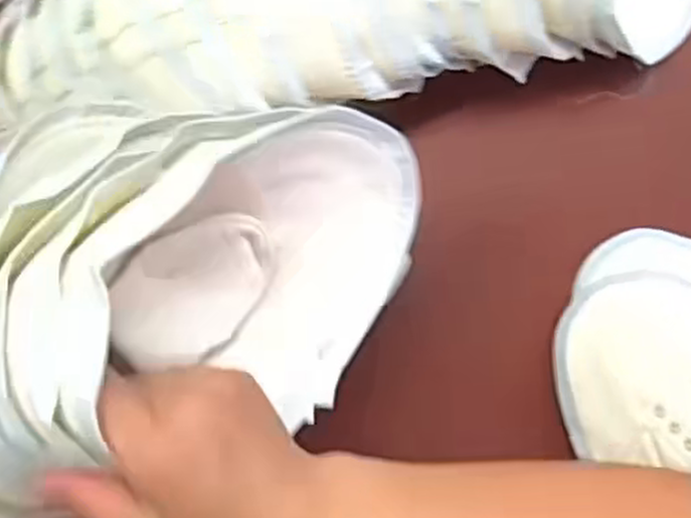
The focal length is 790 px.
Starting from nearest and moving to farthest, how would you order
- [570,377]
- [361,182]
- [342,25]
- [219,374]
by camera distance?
[219,374], [361,182], [342,25], [570,377]

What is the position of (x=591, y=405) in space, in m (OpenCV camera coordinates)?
(0.190, 0.113, 0.599)

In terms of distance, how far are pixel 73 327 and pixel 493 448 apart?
19.37 inches

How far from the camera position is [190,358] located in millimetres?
430

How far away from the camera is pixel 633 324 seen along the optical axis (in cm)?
59.0

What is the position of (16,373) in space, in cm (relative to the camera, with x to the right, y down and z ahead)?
(-13.8, 4.8, 35.1)

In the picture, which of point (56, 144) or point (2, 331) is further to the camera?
point (56, 144)

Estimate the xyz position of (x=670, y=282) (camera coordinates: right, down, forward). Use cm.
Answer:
(25.7, 1.8, 60.4)

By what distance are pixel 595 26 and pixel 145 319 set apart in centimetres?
36.1

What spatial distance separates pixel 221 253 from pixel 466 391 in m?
0.39

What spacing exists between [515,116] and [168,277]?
0.41 m

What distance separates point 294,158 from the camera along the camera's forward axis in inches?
16.78

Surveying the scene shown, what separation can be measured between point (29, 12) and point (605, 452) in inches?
20.20

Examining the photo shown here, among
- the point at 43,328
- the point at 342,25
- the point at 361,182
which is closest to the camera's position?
the point at 43,328

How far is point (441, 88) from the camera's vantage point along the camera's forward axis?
691 mm

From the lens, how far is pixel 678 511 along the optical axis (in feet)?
1.17

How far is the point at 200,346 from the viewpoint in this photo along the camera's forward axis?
0.43 metres

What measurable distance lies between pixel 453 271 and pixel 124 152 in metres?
0.41

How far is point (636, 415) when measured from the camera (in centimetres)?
57.9

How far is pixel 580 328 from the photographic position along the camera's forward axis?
23.73 inches

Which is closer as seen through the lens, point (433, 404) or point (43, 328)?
point (43, 328)

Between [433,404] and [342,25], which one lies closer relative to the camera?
[342,25]

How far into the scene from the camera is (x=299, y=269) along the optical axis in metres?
0.45
